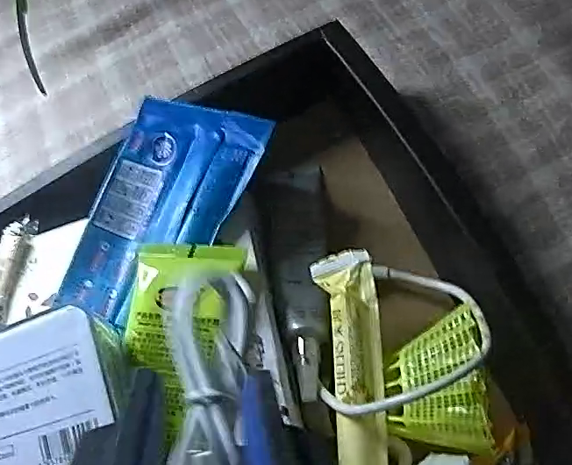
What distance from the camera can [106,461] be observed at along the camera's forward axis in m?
0.085

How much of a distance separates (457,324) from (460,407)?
0.105ft

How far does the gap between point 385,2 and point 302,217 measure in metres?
0.145

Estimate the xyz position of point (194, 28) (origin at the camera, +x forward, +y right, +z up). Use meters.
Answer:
(0.308, -0.052, 0.124)

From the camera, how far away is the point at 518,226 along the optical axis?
0.769 feet

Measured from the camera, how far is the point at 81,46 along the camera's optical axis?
0.321m

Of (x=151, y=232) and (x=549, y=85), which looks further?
(x=549, y=85)

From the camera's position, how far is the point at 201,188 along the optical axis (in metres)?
0.215

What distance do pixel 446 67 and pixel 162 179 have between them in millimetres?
161

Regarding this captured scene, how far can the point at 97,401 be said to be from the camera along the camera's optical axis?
0.501 feet

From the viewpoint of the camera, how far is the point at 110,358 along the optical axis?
6.54 inches

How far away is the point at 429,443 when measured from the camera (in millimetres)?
182

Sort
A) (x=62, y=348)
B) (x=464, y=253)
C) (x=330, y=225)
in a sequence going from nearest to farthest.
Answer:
(x=62, y=348) → (x=464, y=253) → (x=330, y=225)

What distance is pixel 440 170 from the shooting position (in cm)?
20.6

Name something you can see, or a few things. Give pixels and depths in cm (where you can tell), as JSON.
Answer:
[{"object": "white labelled box", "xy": [25, 404], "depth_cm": 15.5}, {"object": "blue packet", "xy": [174, 193], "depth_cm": 21.5}, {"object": "lime-green packet", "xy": [147, 335], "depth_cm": 18.7}, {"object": "coiled grey cable", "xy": [203, 430]}]

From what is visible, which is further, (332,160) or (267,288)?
(332,160)

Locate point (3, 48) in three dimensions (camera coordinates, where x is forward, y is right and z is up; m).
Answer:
(0.338, -0.201, 0.137)

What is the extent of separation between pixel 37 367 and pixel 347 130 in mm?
179
